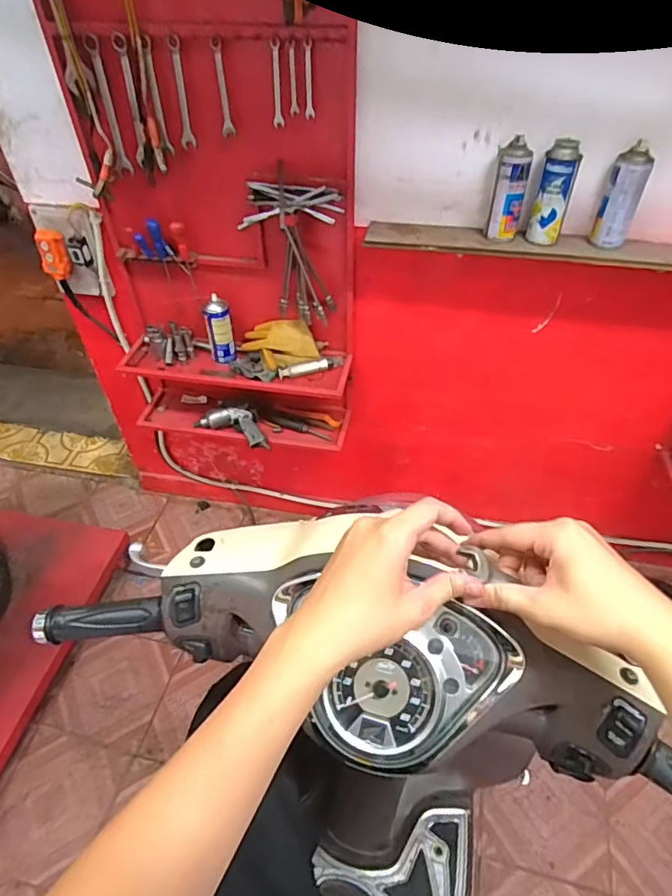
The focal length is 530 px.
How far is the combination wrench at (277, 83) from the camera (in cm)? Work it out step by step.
Opposite edges: (276, 39), (279, 128)
True size across the line of sight ≈ 16.3 cm
Apparent size = √((279 - 276)² + (128 - 39)²) = 89 px
Distance = focal length × true size / apparent size = 530 × 16.3 / 89 = 97.1 cm
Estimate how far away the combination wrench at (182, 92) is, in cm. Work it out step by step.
Opposite edges: (170, 35), (189, 148)
True size across the line of sight ≈ 21.7 cm
Apparent size = √((189 - 170)² + (148 - 35)²) = 115 px
Distance = focal length × true size / apparent size = 530 × 21.7 / 115 = 100.0 cm
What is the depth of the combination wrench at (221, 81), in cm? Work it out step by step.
Opposite edges: (214, 37), (229, 136)
True size across the line of sight ≈ 18.7 cm
Apparent size = √((229 - 214)² + (136 - 37)²) = 100 px
Distance = focal length × true size / apparent size = 530 × 18.7 / 100 = 99.1 cm
